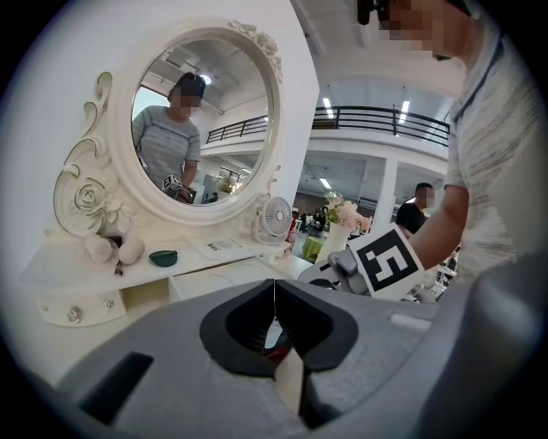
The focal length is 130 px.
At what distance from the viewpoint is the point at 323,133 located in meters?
2.416

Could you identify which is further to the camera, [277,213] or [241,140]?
[241,140]

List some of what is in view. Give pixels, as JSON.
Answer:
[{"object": "oval mirror", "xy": [201, 121]}]

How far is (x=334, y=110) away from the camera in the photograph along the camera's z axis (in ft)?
8.041

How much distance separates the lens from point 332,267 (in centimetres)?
16.9

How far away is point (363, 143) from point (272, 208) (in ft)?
8.903

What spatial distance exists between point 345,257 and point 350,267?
14 millimetres

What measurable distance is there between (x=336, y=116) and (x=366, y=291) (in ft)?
11.993

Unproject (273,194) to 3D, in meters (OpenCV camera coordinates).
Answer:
(-0.001, -0.101, 0.587)

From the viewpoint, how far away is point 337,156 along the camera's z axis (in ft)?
8.563

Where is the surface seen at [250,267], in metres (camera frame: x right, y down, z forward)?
(-0.061, 0.134, 0.324)

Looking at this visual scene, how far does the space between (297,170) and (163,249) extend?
783mm

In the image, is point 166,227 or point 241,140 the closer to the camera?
point 166,227

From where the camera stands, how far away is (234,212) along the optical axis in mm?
412

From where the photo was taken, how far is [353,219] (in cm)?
37.4

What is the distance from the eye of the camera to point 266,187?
1.744 feet

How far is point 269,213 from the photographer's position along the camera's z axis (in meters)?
0.456
